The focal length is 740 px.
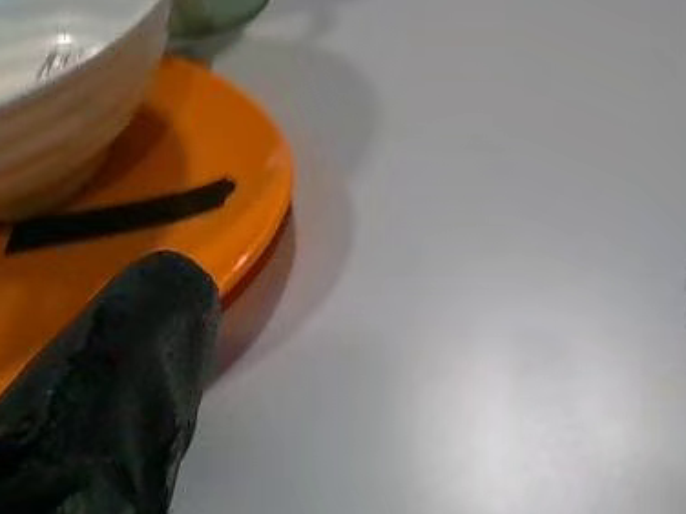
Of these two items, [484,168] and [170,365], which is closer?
[170,365]

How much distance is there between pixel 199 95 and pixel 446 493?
18.8cm

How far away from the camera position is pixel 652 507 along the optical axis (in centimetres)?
16.3

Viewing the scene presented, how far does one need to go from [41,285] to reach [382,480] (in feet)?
0.428

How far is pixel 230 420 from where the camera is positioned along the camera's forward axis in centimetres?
20.2

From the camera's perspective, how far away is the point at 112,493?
0.072 metres

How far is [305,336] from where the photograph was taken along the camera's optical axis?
21.7 centimetres

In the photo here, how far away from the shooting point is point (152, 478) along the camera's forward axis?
82 mm

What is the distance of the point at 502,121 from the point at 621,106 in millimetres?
45

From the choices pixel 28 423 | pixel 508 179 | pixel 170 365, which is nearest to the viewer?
pixel 28 423

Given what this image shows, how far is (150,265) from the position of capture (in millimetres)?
97

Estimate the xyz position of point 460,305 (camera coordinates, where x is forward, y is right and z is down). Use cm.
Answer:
(21.4, 3.4, 1.4)

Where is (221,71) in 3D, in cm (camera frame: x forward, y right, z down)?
(33.8, -5.5, -8.5)

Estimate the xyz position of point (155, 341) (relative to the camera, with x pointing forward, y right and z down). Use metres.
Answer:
(0.085, -0.020, 0.009)

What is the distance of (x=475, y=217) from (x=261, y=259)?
7.0 cm

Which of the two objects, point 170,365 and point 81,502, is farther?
point 170,365

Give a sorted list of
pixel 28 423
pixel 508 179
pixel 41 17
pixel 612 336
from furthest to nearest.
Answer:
1. pixel 41 17
2. pixel 508 179
3. pixel 612 336
4. pixel 28 423

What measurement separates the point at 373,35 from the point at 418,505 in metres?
0.231

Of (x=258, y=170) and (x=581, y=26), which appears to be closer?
(x=258, y=170)

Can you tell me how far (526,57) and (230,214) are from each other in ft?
0.482

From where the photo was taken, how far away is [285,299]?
0.228 metres

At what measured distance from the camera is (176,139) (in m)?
0.286

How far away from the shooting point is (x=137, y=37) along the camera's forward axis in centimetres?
22.2
